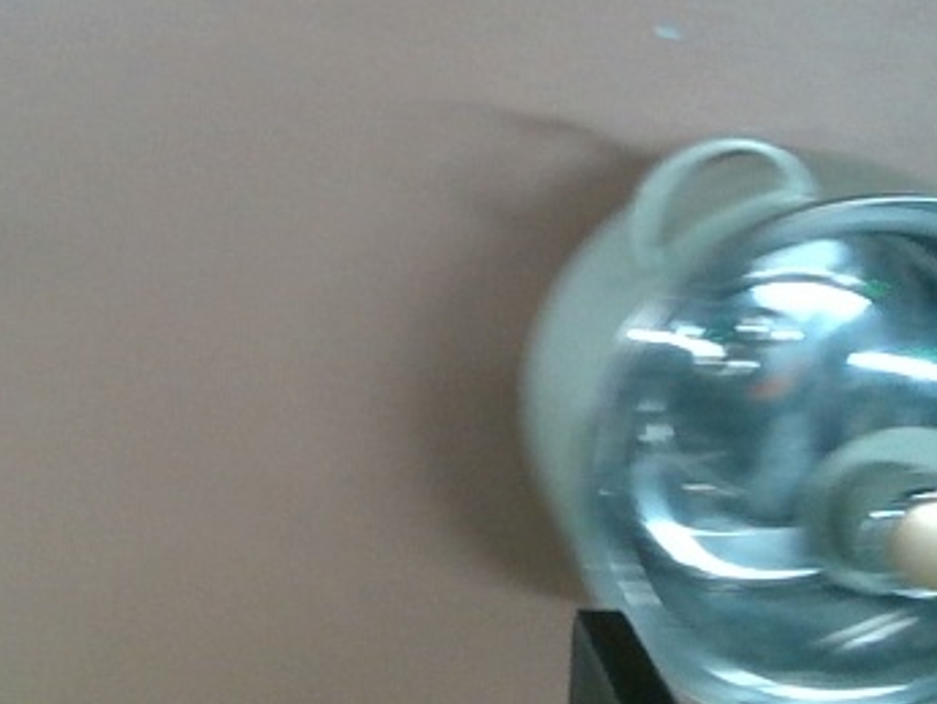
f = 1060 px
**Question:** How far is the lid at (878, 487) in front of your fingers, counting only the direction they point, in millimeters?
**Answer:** 222 mm or so.

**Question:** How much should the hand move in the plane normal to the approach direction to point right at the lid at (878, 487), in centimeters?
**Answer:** The sideways and vertical offset from the gripper's axis to the lid at (878, 487) is 21.4 cm to the right and 3.9 cm down.

